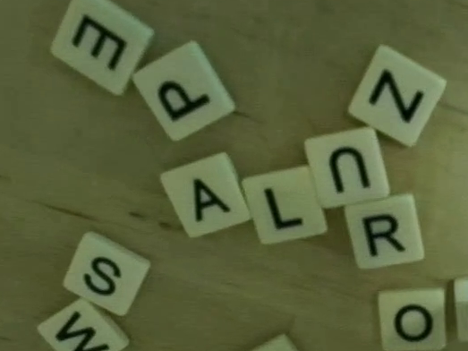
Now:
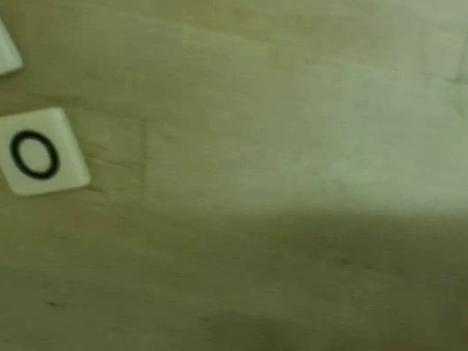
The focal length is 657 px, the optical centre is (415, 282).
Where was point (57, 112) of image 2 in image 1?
[440, 292]
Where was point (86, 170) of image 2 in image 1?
[445, 336]
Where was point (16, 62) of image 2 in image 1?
[422, 254]
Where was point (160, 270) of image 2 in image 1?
out of view
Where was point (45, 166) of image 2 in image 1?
[418, 332]
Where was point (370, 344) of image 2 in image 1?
out of view
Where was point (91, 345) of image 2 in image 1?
out of view
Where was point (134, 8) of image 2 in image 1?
out of view
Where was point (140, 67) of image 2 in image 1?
out of view
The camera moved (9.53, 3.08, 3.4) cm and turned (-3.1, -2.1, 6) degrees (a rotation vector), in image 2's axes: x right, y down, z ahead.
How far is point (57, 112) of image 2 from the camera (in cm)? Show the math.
Same point in image 1: (440, 292)
Lens distortion: small
Corrected for the turn = (440, 292) rotated by (3.1, 2.1, -6) degrees = (463, 253)
Disparity in x = 463 - 57 = 406 px
Pixels from centre = 463 - 415 = 48 px
Depth = (focal length × move right - pixels from centre × move ahead) / disparity = (657 × 9.53 - 48 × 3.4) / 406 = (6261.21 - 163.2) / 406 = 6098.01 / 406 = 15.0 cm
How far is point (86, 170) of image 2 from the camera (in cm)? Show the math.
Same point in image 1: (445, 336)
Lens distortion: small
Corrected for the turn = (445, 336) rotated by (3.1, 2.1, -6) degrees = (473, 296)
Disparity in x = 473 - 86 = 387 px
Pixels from centre = 473 - 415 = 58 px
Depth = (focal length × move right - pixels from centre × move ahead) / disparity = (657 × 9.53 - 58 × 3.4) / 387 = (6261.21 - 197.2) / 387 = 6064.01 / 387 = 15.7 cm
